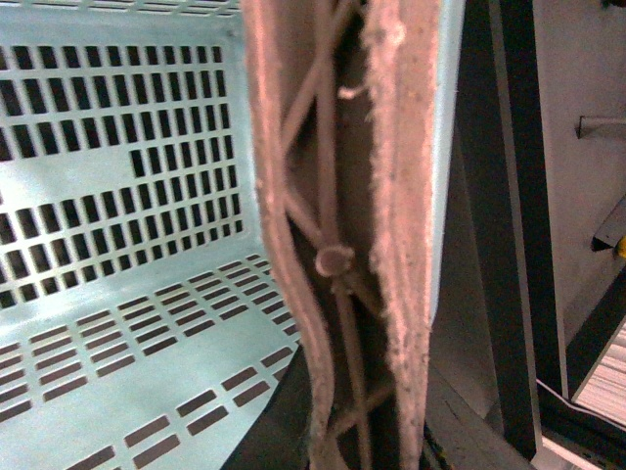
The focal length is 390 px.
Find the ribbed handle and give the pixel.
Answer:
(336, 246)

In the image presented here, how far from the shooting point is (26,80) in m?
0.251

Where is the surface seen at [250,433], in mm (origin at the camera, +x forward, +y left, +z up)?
(64, 10, -32)

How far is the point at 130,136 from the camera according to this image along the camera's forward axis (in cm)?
30.1

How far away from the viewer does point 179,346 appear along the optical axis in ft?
0.924

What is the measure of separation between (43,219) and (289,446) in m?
0.290

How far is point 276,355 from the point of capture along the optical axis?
0.877 ft

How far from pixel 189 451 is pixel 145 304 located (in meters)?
0.145

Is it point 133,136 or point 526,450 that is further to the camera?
point 526,450

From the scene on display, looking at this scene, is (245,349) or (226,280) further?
(226,280)

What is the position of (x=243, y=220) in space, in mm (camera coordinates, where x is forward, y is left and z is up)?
(375, 67, 18)

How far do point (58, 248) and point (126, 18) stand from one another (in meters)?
0.169

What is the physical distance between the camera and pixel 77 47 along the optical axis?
0.260 metres

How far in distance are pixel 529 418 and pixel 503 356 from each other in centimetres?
15.7

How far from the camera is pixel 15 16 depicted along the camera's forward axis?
9.37 inches

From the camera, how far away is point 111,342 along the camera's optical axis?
28.8cm

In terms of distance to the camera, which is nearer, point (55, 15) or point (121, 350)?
point (55, 15)

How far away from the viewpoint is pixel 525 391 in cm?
73.8
